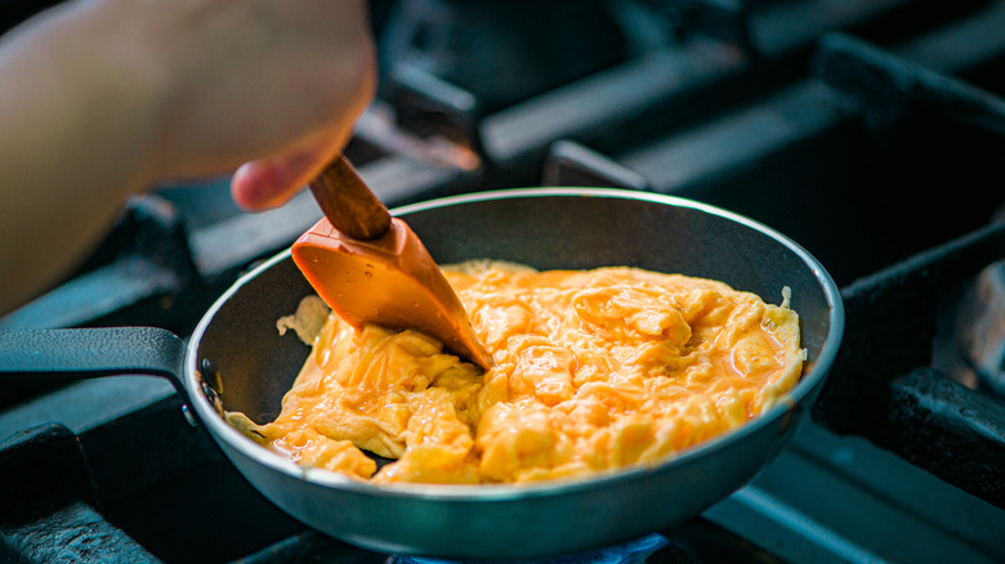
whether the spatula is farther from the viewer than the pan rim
yes

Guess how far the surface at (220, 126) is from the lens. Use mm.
approx. 309 millimetres

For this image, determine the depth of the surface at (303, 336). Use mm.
approx. 455 millimetres

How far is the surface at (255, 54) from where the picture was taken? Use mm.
approx. 311 millimetres

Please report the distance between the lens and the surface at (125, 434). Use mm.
approx. 454 millimetres

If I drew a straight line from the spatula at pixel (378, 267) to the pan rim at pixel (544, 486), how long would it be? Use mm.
approx. 110 millimetres

